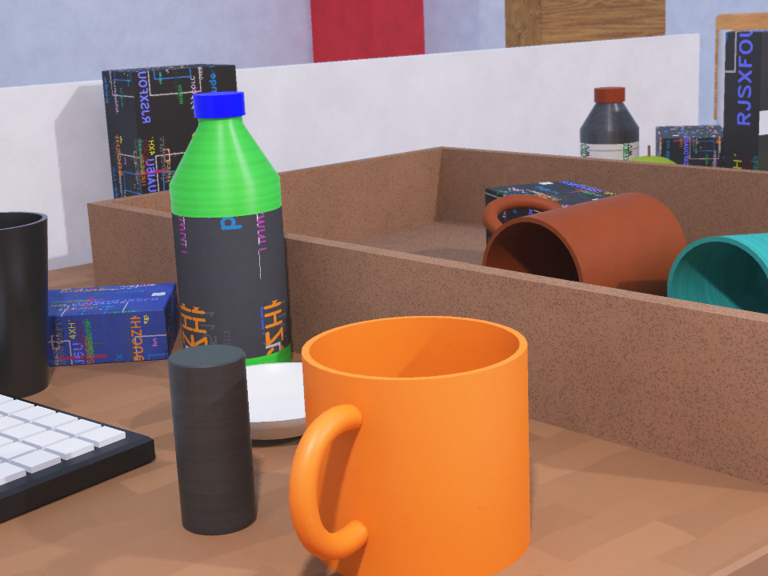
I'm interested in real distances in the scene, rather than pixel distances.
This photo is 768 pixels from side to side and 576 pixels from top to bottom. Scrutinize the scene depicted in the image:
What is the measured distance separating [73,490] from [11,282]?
6.75 inches

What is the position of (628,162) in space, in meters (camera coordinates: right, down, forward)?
(0.210, -0.107, 1.011)

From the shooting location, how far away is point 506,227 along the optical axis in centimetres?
74.1

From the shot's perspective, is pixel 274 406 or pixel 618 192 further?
pixel 618 192

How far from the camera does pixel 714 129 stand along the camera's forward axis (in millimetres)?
1275

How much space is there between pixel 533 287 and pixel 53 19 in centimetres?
353.7

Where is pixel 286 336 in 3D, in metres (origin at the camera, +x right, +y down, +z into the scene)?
(-0.059, 0.030, 0.720)

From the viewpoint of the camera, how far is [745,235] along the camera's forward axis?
2.299 ft

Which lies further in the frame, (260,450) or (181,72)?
(181,72)

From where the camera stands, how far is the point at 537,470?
21.76 inches

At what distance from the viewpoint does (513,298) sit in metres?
0.614

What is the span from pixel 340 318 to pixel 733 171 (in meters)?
0.392

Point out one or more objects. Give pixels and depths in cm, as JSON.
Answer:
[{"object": "box", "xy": [112, 324], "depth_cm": 74.9}, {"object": "bottle", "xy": [230, 237], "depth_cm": 68.0}]

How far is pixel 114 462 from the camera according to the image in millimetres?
564

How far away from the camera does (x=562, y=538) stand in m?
0.483

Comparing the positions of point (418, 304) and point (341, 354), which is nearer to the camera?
point (341, 354)

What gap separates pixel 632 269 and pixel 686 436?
203mm

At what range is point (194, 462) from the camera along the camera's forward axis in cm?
49.2
